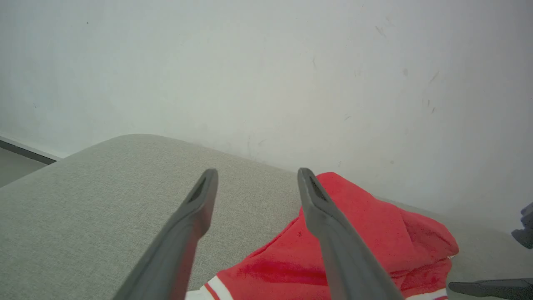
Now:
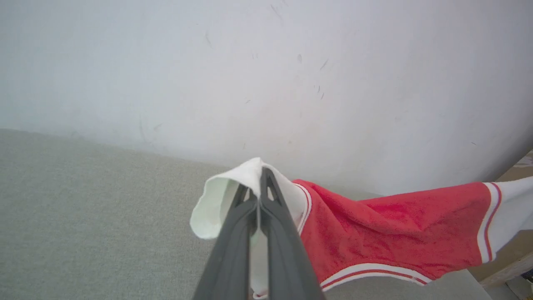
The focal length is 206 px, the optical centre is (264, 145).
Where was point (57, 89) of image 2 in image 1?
[194, 109]
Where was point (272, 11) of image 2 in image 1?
[376, 31]
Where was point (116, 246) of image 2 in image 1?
[240, 221]
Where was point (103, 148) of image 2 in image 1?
[224, 151]
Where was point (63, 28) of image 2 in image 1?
[206, 63]
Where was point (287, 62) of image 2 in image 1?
[390, 77]
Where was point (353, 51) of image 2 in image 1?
[469, 61]
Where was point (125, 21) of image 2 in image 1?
[249, 55]
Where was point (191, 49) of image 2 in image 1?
[298, 72]
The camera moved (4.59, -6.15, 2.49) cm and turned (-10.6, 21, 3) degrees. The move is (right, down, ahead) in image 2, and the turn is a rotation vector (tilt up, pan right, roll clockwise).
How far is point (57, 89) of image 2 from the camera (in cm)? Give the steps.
Same point in image 1: (194, 109)
Lens distortion: too large to triangulate
Depth by eye ≈ 41.5 cm
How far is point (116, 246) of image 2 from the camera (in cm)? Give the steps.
Same point in image 1: (240, 221)
Lens distortion: small
Corrected for the turn = (240, 221) rotated by (10.6, -21, -3) degrees = (163, 189)
Disparity in y = 189 - 246 = -57 px
Pixels from centre = 189 - 145 = 44 px
Depth = (focal length · move down - pixels from centre · move ahead) / disparity = (206 · (-6.15) - 44 · 2.49) / (-57) = (-1266.9 - 109.56) / (-57) = -1376.46 / (-57) = 24.1 cm
